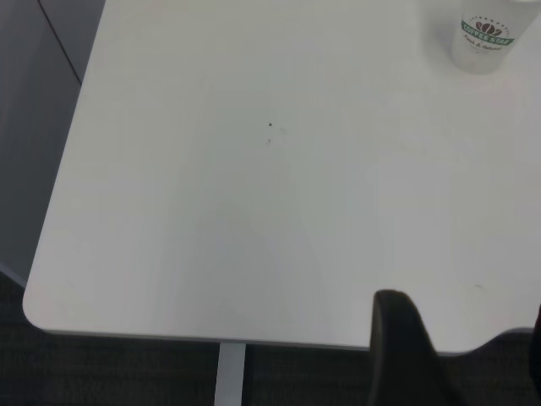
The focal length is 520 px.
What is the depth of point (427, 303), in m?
0.48
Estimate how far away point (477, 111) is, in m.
0.57
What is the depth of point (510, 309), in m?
0.47
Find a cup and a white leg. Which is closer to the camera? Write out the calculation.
Cup: at (493, 24), depth ≈ 51.1 cm
White leg: at (228, 393), depth ≈ 114.4 cm
Compare the depths: 51.1 < 114.4
Closer to the camera: cup
